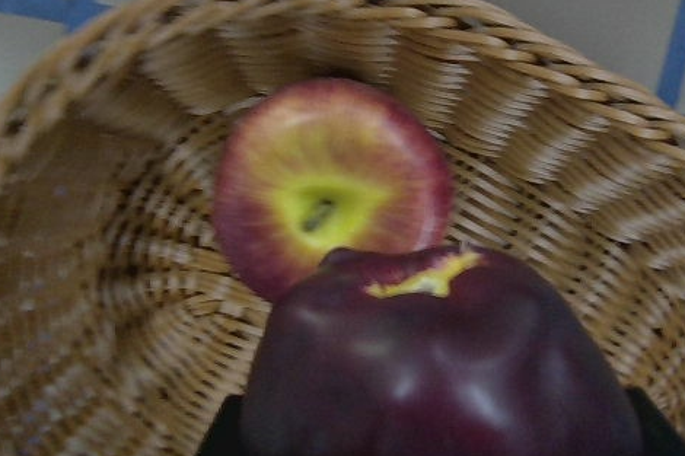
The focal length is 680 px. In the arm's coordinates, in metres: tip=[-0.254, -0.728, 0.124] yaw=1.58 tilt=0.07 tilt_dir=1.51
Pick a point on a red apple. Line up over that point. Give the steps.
Red apple: at (330, 187)
Going straight down, the gripper lands at: (430, 415)
Offset right in the picture ~ -0.023 m
Offset up in the picture ~ 0.049 m
Picture right, in the arm's axes = (cos(yaw), sin(yaw)) = (cos(1.58), sin(1.58)) = (-0.009, 1.000)
Picture up, in the arm's axes = (-sin(yaw), cos(yaw)) = (-1.000, -0.009)
Move = offset right * picture right + offset up * picture up = -0.023 * (-0.009, 1.000) + 0.049 * (-1.000, -0.009) = (-0.049, -0.023) m
New position = tip + move = (-0.254, -0.728) + (-0.049, -0.023) = (-0.303, -0.751) m
Length of the move = sqrt((-0.049)**2 + (-0.023)**2) = 0.054 m
Lined up to begin with (within 0.02 m)? 0.054 >= 0.02, so no
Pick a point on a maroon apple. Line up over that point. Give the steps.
Maroon apple: at (445, 405)
Going straight down, the gripper lands at: (430, 415)
Offset right in the picture ~ 0.000 m
Offset up in the picture ~ 0.015 m
Picture right, in the arm's axes = (cos(yaw), sin(yaw)) = (cos(1.58), sin(1.58)) = (-0.009, 1.000)
Picture up, in the arm's axes = (-sin(yaw), cos(yaw)) = (-1.000, -0.009)
Move = offset right * picture right + offset up * picture up = 0.000 * (-0.009, 1.000) + 0.015 * (-1.000, -0.009) = (-0.015, 0.000) m
New position = tip + move = (-0.254, -0.728) + (-0.015, 0.000) = (-0.269, -0.728) m
Length of the move = sqrt((-0.015)**2 + 0.000**2) = 0.015 m
Lined up to begin with (within 0.02 m)? 0.015 < 0.02, so yes
